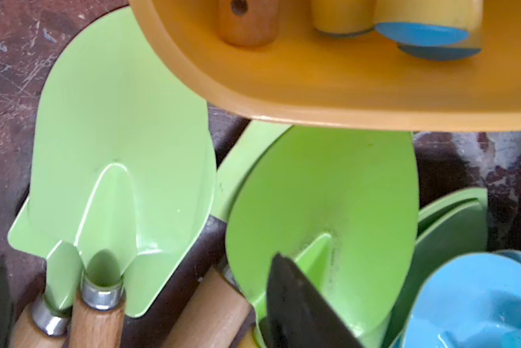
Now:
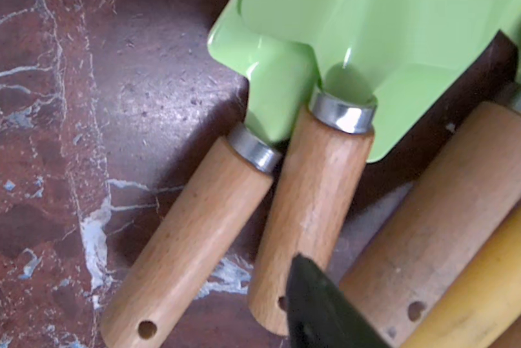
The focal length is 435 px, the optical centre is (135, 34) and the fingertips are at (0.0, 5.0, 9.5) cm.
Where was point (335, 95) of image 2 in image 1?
[93, 281]
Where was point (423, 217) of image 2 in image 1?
out of view
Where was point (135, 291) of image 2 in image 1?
out of view
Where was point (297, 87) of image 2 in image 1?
[75, 270]
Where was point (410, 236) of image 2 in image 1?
out of view
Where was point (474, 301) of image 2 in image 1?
out of view
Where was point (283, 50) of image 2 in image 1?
[64, 242]
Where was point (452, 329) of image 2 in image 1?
out of view
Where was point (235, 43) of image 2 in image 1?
[28, 238]
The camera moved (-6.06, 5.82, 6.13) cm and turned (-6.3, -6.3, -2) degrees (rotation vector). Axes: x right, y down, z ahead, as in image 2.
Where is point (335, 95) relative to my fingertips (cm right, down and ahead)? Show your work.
In image 1: (93, 281)
Lens distortion: small
Without the rotation = (93, 281) rotated by (6.3, 6.3, 2) degrees = (135, 219)
Shift in x = 135 − 335 = -200 px
Pixels from centre = 135 − 135 = 0 px
Depth = (focal length × move right − pixels from centre × move ahead) ÷ shift = (435 × (-6.06) − 0 × 6.13) ÷ (-200) = (-2636.1 − 0) ÷ (-200) = -2636.1 ÷ (-200) = 13.2 cm
Right of the camera ≈ 6.1 cm
Down from the camera ≈ 1.7 cm
From the fingertips = (right, down, depth) − fingertips = (6.1, 1.7, 13.2) − (0.0, 5.0, 9.5) = (6.1, -3.3, 3.7) cm
Between the fingers? no
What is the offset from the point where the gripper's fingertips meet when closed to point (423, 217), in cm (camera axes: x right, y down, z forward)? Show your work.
In image 1: out of view, so can't triangulate
Depth ≈ 13.9 cm
Right of the camera ≈ 9.2 cm
Down from the camera ≈ 5.5 cm
From the fingertips = (right, down, depth) − fingertips = (9.2, 5.5, 13.9) − (0.0, 5.0, 9.5) = (9.2, 0.5, 4.4) cm
Between the fingers? no
